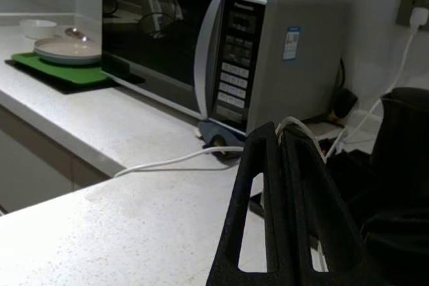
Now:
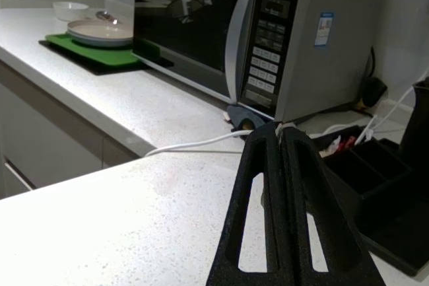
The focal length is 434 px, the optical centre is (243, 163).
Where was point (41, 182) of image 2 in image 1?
[12, 206]
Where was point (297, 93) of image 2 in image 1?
[268, 107]
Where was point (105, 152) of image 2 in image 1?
[75, 174]
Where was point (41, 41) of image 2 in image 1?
[7, 60]
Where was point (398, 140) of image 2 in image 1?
[369, 150]
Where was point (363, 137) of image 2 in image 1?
[334, 150]
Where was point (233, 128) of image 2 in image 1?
[204, 144]
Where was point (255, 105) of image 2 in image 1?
[225, 120]
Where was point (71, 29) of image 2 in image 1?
[38, 47]
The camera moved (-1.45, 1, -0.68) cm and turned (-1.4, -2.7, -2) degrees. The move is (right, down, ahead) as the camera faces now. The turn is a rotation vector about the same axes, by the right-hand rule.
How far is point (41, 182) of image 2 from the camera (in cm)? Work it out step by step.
Same point in image 1: (12, 206)
Lens distortion: small
Corrected for the turn = (12, 206) rotated by (1.4, 2.7, 2) degrees = (37, 187)
Parallax in y = 187 - 182 = 5 px, too small to triangulate
Depth by eye: about 121.5 cm
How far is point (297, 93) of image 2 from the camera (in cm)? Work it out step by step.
Same point in image 1: (268, 107)
Lens distortion: small
Corrected for the turn = (268, 107) rotated by (1.4, 2.7, 2) degrees = (291, 97)
Parallax in x = 291 - 297 = -6 px, too small to triangulate
Depth by eye: about 85.8 cm
